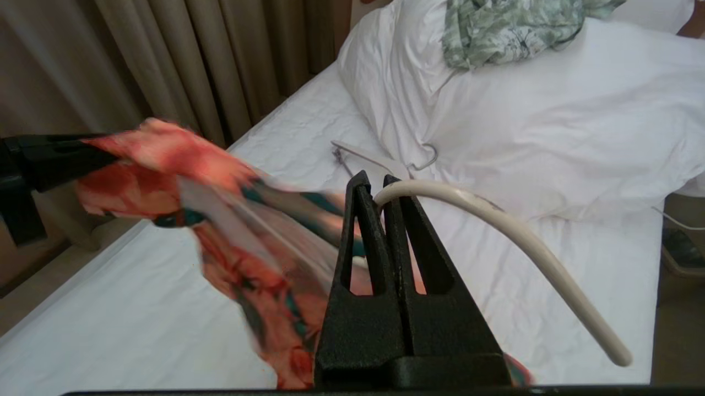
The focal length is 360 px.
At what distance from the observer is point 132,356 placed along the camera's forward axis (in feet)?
2.363

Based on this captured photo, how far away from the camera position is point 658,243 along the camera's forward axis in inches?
36.94

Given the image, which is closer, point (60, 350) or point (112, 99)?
point (60, 350)

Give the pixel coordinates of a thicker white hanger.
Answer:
(379, 160)

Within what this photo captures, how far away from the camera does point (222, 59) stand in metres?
1.511

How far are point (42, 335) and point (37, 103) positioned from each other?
89.0 cm

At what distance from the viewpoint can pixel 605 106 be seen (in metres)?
0.843

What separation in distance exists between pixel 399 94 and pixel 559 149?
44.2cm

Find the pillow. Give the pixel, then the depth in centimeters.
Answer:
[495,109], 86.0 centimeters

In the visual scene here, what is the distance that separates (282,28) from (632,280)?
1.669 m

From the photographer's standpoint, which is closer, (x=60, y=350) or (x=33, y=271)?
(x=60, y=350)

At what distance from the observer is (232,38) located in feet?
5.050

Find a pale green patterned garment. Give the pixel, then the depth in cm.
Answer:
(513, 27), 80.2 cm

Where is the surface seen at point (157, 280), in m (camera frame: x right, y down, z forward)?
(-0.464, 0.188, 0.823)

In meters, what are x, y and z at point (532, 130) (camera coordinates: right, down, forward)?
(0.422, -0.167, 0.849)

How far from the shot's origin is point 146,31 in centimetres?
126.1

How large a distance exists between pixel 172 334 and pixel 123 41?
1101mm

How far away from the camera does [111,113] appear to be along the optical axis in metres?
1.406

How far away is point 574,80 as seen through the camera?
2.731 ft

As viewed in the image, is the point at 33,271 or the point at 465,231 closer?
the point at 465,231
